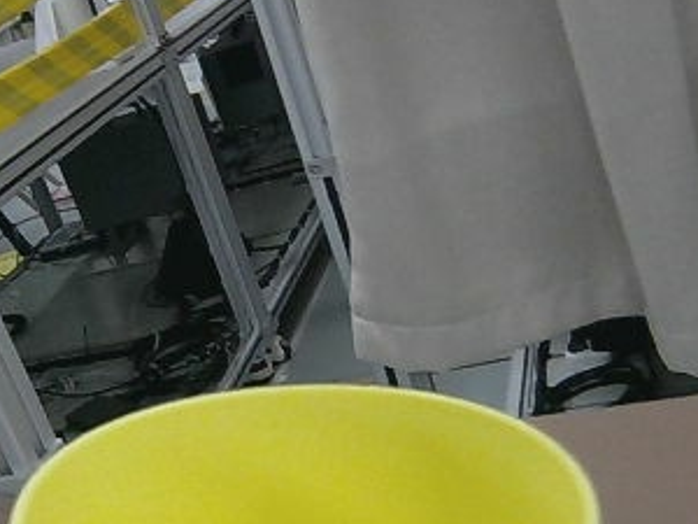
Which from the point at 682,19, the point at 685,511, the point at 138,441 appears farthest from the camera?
the point at 682,19

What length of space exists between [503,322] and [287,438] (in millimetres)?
976

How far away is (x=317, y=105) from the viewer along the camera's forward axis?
107.9cm

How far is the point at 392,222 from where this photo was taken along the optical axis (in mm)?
1076

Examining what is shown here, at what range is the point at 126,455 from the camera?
0.497 feet

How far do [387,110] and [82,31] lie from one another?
47.84 inches

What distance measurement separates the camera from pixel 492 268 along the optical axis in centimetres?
110.3

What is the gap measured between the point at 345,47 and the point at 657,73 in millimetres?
280

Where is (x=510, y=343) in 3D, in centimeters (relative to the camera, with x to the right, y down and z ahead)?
(16.5, 8.4, 113.0)

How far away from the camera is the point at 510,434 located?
0.146 metres

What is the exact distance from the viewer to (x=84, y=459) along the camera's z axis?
14.3cm

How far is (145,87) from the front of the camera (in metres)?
2.224

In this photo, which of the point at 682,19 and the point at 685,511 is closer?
the point at 685,511

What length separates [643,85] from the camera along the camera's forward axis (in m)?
0.916

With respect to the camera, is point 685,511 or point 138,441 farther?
point 685,511

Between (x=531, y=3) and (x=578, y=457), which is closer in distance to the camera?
(x=578, y=457)

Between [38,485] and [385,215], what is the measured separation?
0.948 metres

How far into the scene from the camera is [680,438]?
44.2 cm

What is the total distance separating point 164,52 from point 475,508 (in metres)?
2.271

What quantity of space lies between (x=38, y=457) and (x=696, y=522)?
0.305m

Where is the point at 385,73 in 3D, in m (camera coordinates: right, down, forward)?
(0.033, -0.177, 1.036)

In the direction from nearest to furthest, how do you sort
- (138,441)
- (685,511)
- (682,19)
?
(138,441) → (685,511) → (682,19)

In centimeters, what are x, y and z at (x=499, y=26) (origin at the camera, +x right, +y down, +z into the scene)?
(13.6, -21.5, 102.1)
